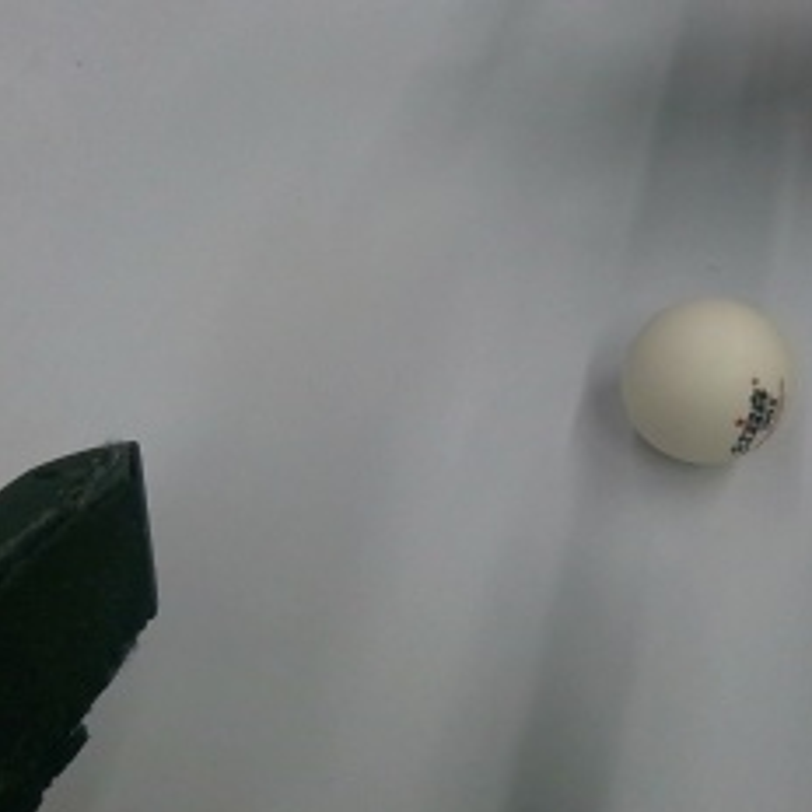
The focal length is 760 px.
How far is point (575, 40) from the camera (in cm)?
29.8
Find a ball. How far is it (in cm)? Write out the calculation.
Position in the image: (708, 379)
Edge pixels: (621, 381), (789, 381)
Apparent span = 789 - 621 = 168 px
Actual span ≈ 3.7 cm
Depth = focal length × actual span / apparent span = 760 × 3.7 / 168 = 16.7 cm
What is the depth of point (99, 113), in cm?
28.8
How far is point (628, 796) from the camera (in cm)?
15.9
